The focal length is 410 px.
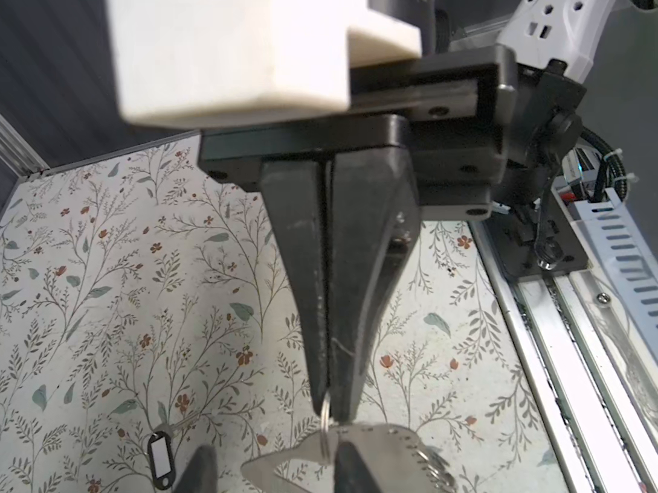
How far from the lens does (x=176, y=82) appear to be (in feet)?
0.19

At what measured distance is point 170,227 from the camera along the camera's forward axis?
1.771 ft

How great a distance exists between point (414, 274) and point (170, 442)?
0.942ft

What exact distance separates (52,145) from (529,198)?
0.80 m

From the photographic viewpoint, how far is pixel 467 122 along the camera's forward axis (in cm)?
13.7

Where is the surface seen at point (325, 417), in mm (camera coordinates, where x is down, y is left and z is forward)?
(48, 2, 126)

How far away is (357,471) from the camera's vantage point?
0.09 metres

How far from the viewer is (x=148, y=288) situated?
48.8 cm

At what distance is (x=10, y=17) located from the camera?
0.54 meters

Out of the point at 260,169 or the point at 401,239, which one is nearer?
the point at 260,169

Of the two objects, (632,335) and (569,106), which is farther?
(632,335)

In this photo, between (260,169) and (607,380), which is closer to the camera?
(260,169)

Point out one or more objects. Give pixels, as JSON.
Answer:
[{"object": "keyring", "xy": [324, 433]}]

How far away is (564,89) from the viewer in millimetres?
333

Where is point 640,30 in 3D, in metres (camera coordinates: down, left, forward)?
(-0.258, -0.389, 0.574)

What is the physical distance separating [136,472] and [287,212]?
14.29 inches

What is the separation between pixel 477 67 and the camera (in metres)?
0.12

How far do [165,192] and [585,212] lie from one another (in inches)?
20.32
